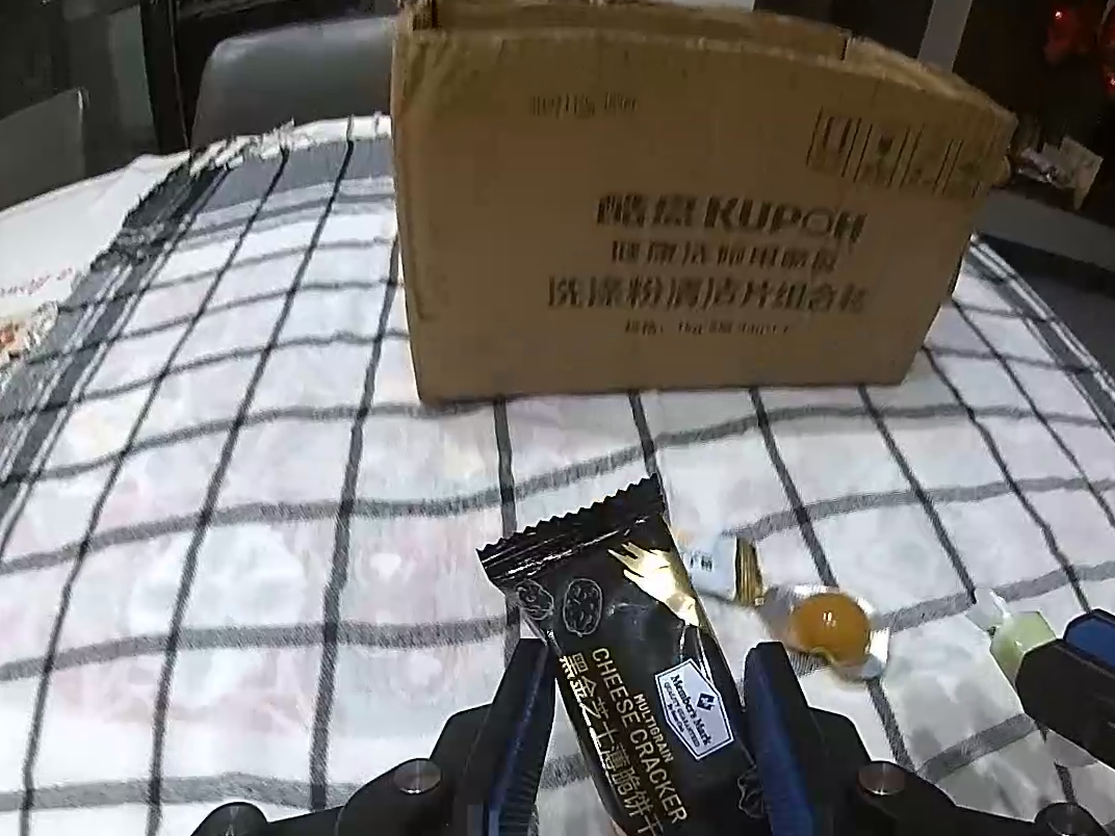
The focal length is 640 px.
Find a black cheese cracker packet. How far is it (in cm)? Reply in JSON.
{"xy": [647, 688], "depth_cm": 11.6}
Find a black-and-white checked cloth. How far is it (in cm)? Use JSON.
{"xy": [197, 580], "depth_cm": 18.6}
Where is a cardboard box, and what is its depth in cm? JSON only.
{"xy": [636, 190], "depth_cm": 19.6}
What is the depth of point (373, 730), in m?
0.166
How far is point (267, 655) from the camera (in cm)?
17.4
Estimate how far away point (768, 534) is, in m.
0.233
